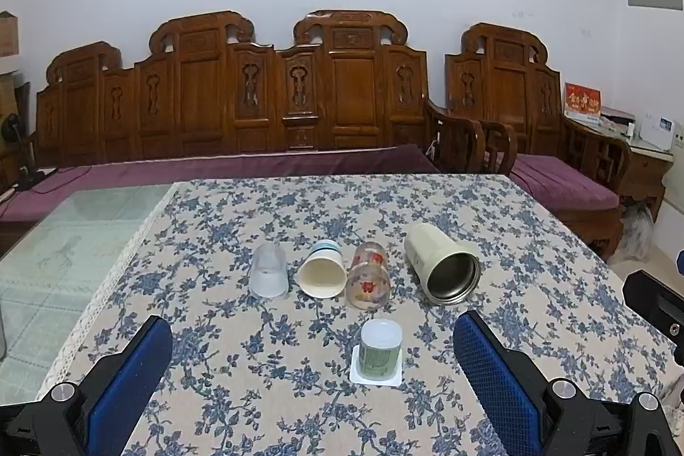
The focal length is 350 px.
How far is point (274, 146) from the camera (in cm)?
157.5
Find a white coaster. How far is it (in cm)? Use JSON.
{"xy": [357, 377], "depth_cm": 38.9}
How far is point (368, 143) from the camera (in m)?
1.569
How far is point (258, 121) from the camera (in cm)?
154.6
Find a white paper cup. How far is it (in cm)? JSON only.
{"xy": [322, 274], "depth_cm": 51.0}
